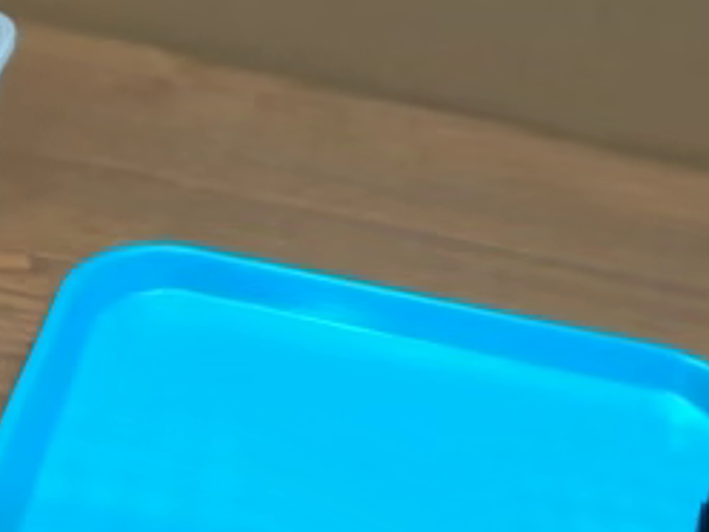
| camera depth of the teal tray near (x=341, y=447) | 34.3cm |
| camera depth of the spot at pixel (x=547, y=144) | 62.7cm |
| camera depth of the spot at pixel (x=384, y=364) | 39.0cm |
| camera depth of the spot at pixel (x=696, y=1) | 59.7cm |
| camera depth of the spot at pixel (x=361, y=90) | 62.3cm |
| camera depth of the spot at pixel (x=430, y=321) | 41.0cm |
